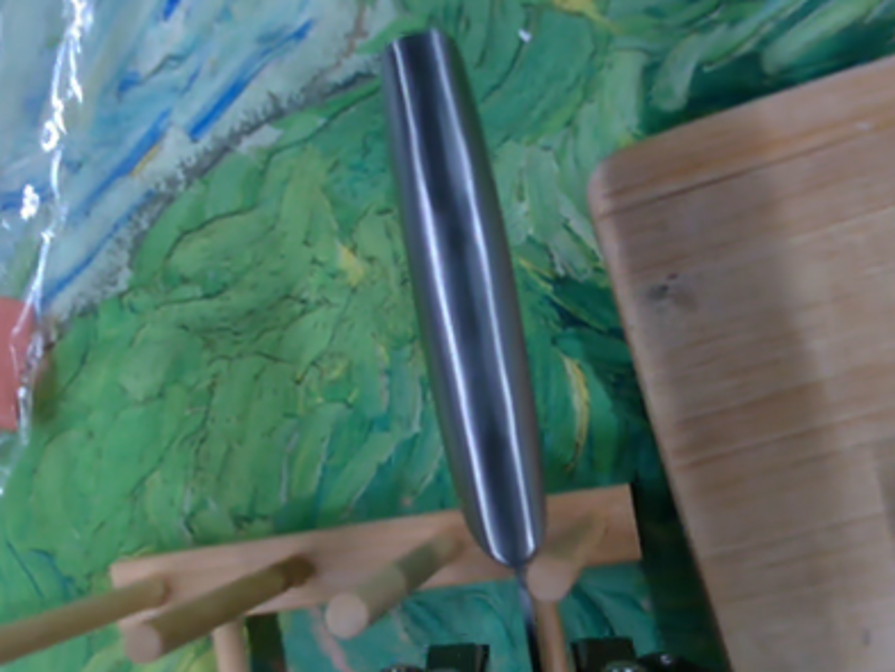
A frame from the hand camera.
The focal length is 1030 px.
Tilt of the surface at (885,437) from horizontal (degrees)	3
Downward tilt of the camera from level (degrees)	77
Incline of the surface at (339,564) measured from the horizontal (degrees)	12
